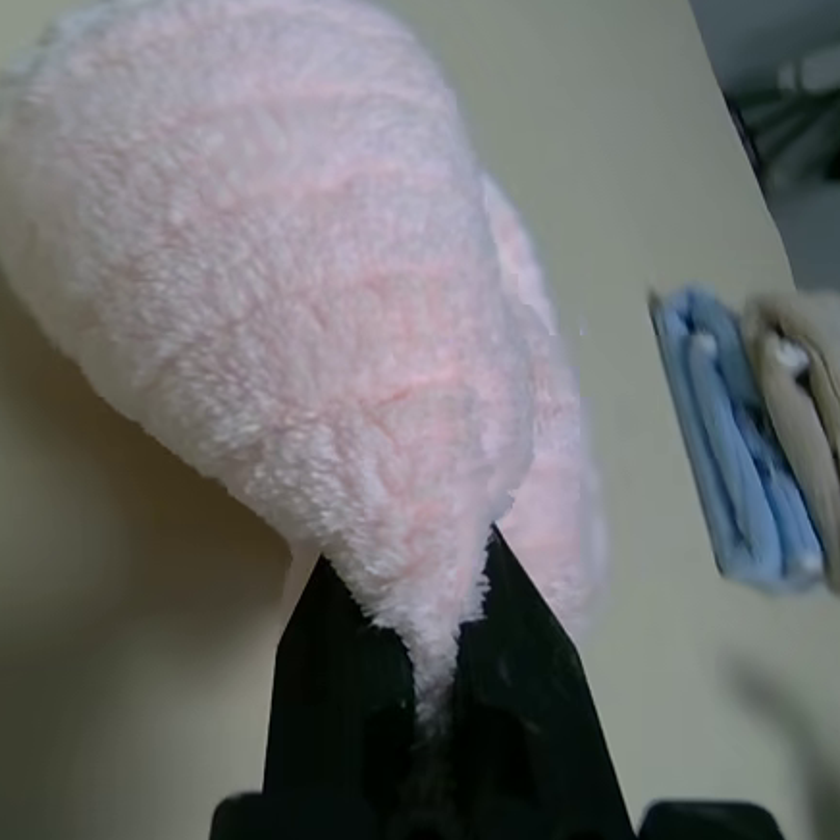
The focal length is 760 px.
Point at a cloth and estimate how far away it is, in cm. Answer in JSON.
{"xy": [763, 538], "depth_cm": 37.7}
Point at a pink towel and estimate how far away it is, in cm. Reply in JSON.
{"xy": [245, 216], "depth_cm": 8.8}
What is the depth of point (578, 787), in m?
0.066
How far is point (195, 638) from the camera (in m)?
0.175
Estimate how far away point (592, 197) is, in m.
0.436
